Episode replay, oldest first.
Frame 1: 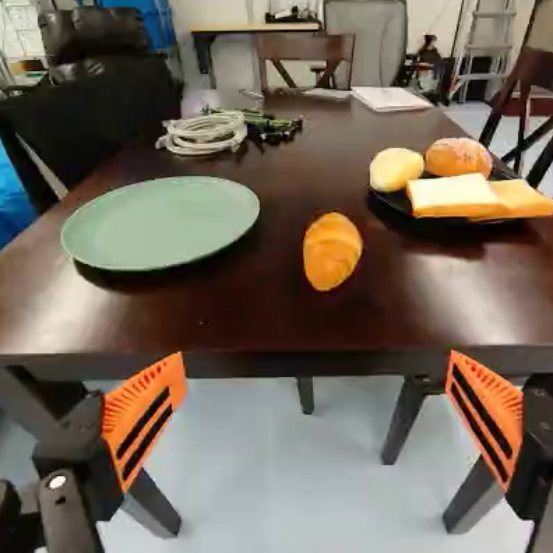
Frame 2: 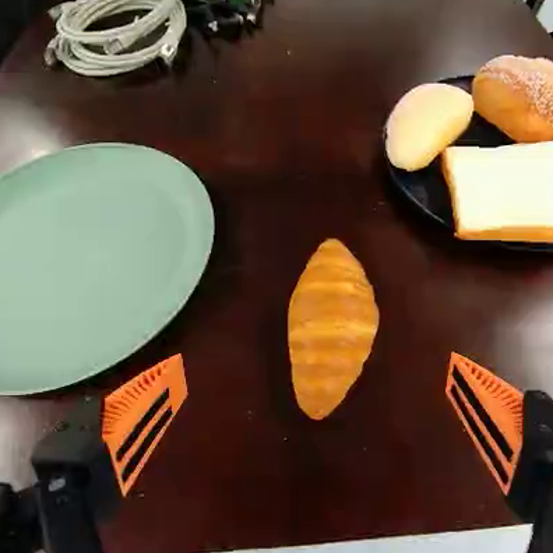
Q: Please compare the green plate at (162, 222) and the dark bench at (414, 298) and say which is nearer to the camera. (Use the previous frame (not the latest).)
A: That's the dark bench.
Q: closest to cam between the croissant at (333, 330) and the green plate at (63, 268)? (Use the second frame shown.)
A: The croissant is in front.
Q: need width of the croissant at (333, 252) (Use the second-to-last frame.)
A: Somewhere near 2.5 inches.
